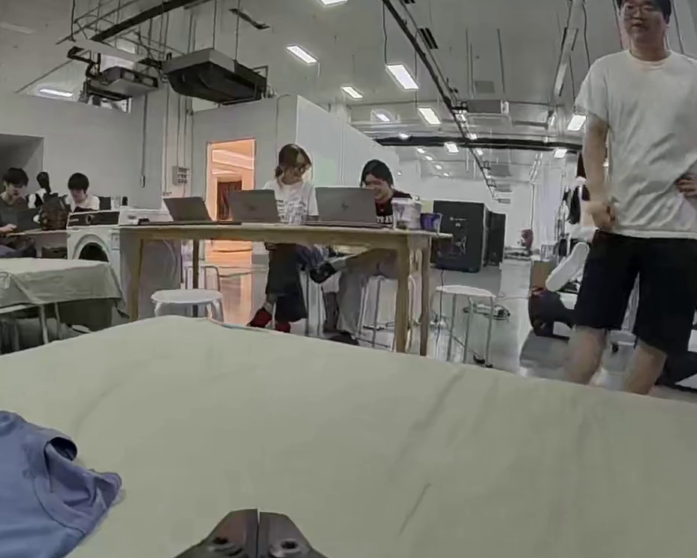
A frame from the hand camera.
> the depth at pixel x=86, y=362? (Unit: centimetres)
70.2 centimetres.
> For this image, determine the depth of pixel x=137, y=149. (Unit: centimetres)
705.1 centimetres.
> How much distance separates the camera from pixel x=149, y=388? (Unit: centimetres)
61.5 centimetres.
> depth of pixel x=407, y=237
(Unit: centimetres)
165.9 centimetres.
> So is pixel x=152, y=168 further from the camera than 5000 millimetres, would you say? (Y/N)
Y.
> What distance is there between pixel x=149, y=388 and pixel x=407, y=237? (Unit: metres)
1.225 metres.
